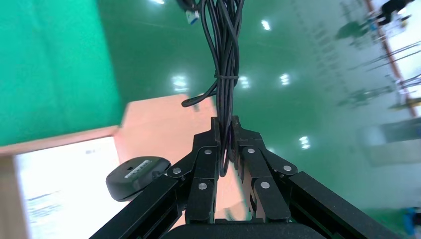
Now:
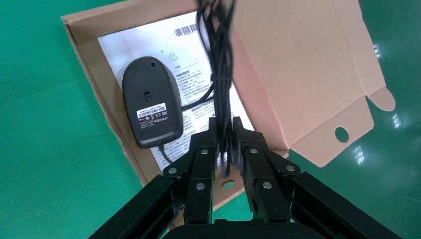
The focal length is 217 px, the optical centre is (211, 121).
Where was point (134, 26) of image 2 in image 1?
[50, 146]
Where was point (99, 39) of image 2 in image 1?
[16, 155]
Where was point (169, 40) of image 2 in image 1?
[77, 157]
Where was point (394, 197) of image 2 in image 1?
out of view
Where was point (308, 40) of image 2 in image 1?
hidden
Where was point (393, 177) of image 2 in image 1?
out of view
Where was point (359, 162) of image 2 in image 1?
out of view
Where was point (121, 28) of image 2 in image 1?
[38, 148]
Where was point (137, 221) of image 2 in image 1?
on the gripper
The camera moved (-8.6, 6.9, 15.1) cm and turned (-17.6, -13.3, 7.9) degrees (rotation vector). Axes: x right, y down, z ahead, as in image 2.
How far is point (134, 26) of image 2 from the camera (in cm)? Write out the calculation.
Match in image 1: (50, 146)
Lens distortion: small
Corrected for the turn = (50, 146) rotated by (17.6, 13.3, -7.9) degrees = (118, 96)
Shift in y = 96 - 26 = 70 px
Pixels from centre = 96 - 121 = -25 px
Depth = (focal length × move down - pixels from centre × move ahead) / shift = (217 × 6.9 - (-25) × 15.1) / 70 = (1497.3 - (-377.5)) / 70 = 1874.8 / 70 = 26.8 cm
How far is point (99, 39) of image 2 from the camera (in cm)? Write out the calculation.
Match in image 1: (16, 155)
Lens distortion: small
Corrected for the turn = (16, 155) rotated by (17.6, 13.3, -7.9) degrees = (95, 107)
Shift in y = 107 - 39 = 68 px
Pixels from centre = 107 - 121 = -14 px
Depth = (focal length × move down - pixels from centre × move ahead) / shift = (217 × 6.9 - (-14) × 15.1) / 68 = (1497.3 - (-211.4)) / 68 = 1708.7 / 68 = 25.1 cm
